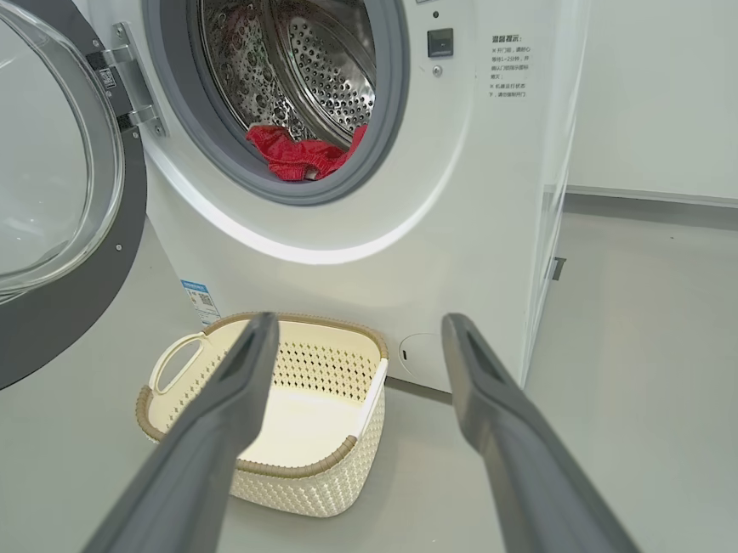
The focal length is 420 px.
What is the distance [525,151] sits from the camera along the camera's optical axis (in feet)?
1.25

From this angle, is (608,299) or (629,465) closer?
(629,465)

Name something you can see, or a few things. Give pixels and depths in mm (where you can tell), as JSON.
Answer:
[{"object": "basket", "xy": [301, 467]}, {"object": "baseboard", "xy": [718, 202], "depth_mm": 858}]

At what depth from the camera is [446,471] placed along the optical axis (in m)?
0.51

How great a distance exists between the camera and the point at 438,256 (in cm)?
47.2

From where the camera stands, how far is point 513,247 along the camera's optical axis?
43.1 cm

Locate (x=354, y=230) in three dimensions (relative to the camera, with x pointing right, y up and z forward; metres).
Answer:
(-0.019, 0.056, 0.518)

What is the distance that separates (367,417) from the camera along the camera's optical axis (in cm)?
42.4

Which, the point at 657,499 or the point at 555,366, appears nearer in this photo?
the point at 657,499

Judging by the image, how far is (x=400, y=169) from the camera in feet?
1.49

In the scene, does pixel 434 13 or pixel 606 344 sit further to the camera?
pixel 606 344

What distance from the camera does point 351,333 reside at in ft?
1.83

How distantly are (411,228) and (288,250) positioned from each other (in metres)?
0.19

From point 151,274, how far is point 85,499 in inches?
25.62

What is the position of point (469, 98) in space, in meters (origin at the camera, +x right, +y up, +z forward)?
(0.085, 0.152, 0.379)

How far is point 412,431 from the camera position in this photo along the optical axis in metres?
0.57

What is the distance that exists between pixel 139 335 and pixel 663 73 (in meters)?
1.12

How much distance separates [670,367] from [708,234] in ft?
1.45
